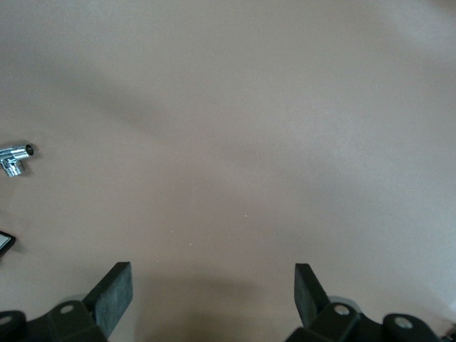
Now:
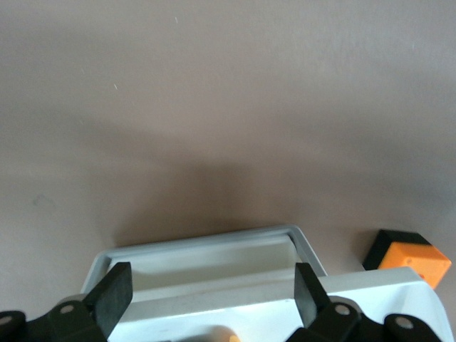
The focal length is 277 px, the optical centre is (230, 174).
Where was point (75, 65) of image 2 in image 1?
[169, 228]
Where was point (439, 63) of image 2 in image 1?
[401, 266]
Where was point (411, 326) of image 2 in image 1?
on the gripper
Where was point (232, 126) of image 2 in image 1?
[260, 281]
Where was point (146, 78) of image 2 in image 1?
[213, 244]
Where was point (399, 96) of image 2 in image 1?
[373, 280]
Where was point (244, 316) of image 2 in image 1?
out of view
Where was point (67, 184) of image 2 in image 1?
hidden
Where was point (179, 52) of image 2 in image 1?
[241, 233]
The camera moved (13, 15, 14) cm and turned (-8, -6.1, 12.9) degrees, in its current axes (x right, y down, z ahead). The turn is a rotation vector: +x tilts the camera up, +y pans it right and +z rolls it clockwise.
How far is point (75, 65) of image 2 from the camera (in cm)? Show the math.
Match in image 1: (169, 228)
Lens distortion: small
With the camera's turn undone = (169, 228) rotated by (8, 6.1, -12.9) degrees = (209, 197)
Shift in x = 209 − 75 = 134 px
Pixels from centre = 209 − 230 = -21 px
Depth = (focal length × move right − pixels from centre × move ahead) / shift = (277 × 13 − (-21) × 14) / 134 = (3601 − (-294)) / 134 = 3895 / 134 = 29.1 cm
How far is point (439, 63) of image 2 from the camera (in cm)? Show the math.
Match in image 1: (401, 266)
Lens distortion: small
With the camera's turn undone = (401, 266) rotated by (8, 6.1, -12.9) degrees = (452, 185)
Shift in y = 185 − 63 = 122 px
Pixels from centre = 185 − 174 = 11 px
Depth = (focal length × move down − pixels from centre × move ahead) / shift = (277 × 15 − 11 × 14) / 122 = (4155 − 154) / 122 = 4001 / 122 = 32.8 cm
